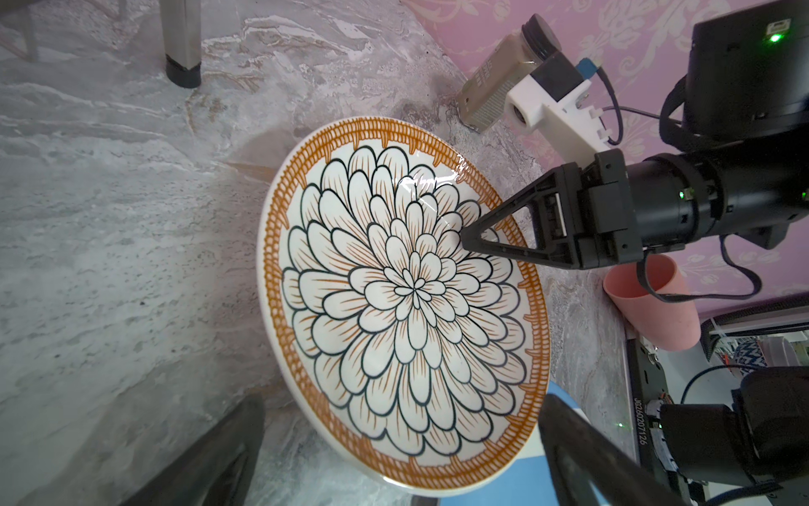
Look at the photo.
(1) To centre the pink cup, which direction would be counterproductive to pan, left or right?
Solution: left
(2) To push the beige bottle located at x=523, y=49 toward the pink cup, should I put my hand on the left or right side of the beige bottle located at x=523, y=49, as seen from the camera?
Solution: left
(3) From the camera's view, does the beige bottle located at x=523, y=49 add to the count of things on the gripper's left side?
Solution: no
